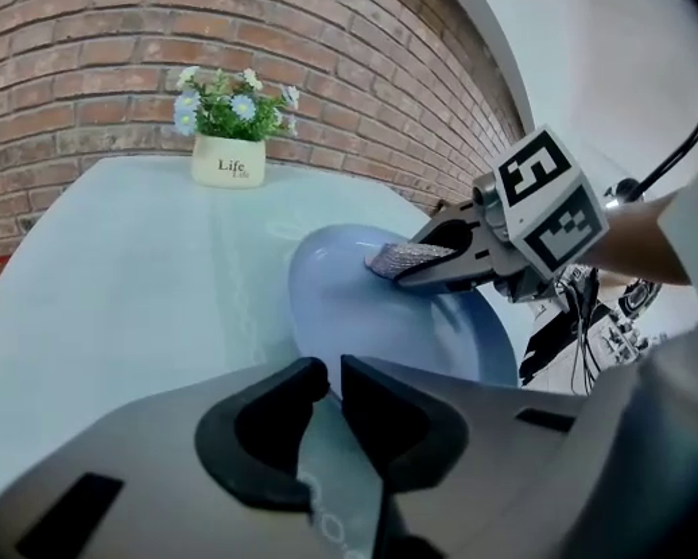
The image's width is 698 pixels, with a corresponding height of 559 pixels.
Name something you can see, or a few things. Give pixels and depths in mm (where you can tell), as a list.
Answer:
- table [93, 279]
- flower pot [229, 162]: 233 mm

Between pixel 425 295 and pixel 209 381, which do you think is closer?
pixel 209 381

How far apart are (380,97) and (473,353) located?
2.068 feet

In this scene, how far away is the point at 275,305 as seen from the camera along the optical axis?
0.521ft

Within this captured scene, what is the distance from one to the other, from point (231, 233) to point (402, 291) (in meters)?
0.199

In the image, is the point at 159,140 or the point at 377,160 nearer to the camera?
the point at 159,140

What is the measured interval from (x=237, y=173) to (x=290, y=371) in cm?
29.4

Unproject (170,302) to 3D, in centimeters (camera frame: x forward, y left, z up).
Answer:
(11.7, 13.0, -2.0)

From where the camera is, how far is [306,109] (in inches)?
14.80

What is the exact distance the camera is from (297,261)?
0.170 m

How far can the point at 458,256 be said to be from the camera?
0.581 ft

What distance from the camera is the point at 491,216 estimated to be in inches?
5.95

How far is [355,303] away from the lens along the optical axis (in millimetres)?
175

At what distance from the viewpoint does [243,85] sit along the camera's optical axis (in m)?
0.184

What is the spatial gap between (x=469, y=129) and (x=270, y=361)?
1.124 m

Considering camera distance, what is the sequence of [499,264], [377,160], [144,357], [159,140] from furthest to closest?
[377,160] → [159,140] → [499,264] → [144,357]

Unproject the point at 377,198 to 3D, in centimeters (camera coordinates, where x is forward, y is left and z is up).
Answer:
(49.8, -7.8, 20.6)

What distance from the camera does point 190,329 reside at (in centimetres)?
11.3
